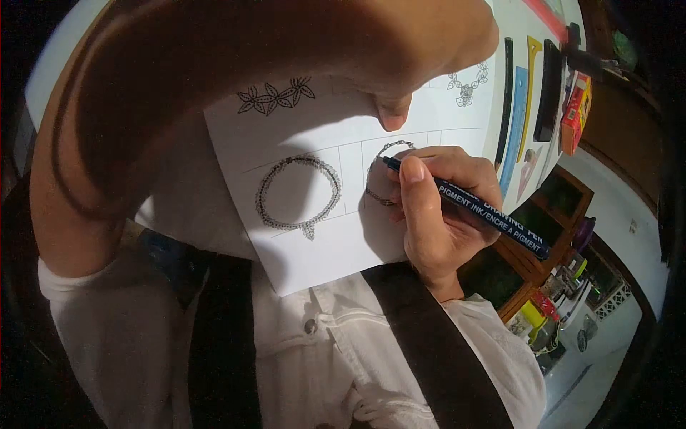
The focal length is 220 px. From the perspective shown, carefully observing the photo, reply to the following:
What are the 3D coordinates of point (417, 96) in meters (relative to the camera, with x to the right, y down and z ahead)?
(0.055, -0.081, 0.132)

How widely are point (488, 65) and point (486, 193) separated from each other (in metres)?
0.124

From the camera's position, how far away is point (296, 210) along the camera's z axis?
0.153 meters

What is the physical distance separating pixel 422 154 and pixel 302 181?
0.264ft

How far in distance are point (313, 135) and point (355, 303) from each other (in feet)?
0.539

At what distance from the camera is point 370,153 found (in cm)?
14.8

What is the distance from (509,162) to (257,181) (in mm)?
290

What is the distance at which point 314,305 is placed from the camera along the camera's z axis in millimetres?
211

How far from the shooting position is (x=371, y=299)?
211 mm

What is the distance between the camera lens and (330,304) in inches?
7.72

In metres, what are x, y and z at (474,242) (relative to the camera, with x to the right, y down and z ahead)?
(0.091, 0.020, 0.126)

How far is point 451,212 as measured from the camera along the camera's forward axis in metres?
0.134

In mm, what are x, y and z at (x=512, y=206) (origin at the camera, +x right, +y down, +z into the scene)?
(303, -9, 295)

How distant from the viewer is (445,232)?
0.429 ft

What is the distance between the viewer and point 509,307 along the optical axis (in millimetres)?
560

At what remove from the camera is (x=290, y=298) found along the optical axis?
7.87 inches
